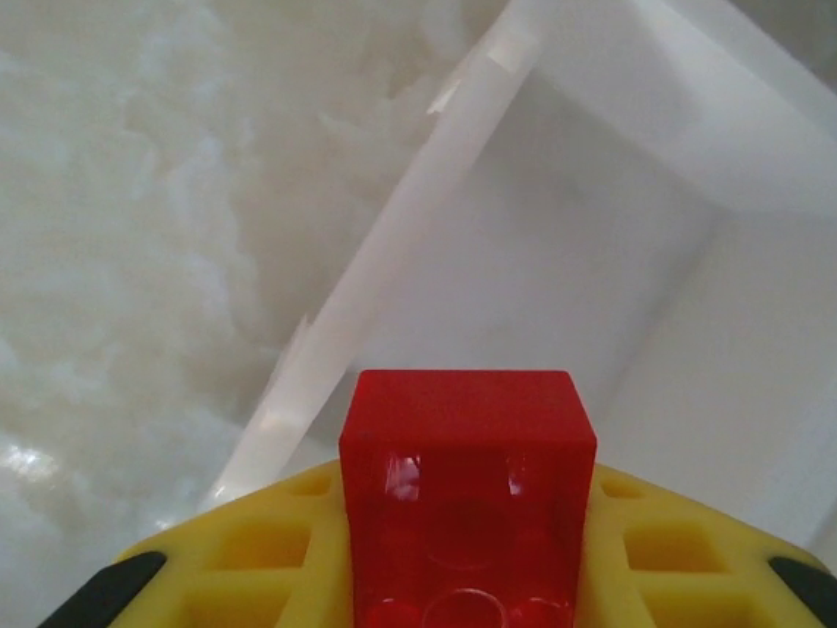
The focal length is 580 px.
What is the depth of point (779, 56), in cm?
12.1
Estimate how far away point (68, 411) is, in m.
0.184
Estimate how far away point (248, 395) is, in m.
0.193
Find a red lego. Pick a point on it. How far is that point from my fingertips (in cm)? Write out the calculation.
Where the fingertips would meet: at (464, 494), depth: about 9.4 cm
Red lego: at (466, 484), depth: about 6.5 cm
Ahead = object depth - fingertip depth = 6.5 - 9.4 = -2.9 cm
Right of the fingertips: about 0.0 cm
Down from the fingertips: about -1.2 cm
Distance = sqrt(ahead^2 + right^2 + down^2) = sqrt((-2.9)^2 + 0.0^2 + (-1.2)^2) = 3.1 cm
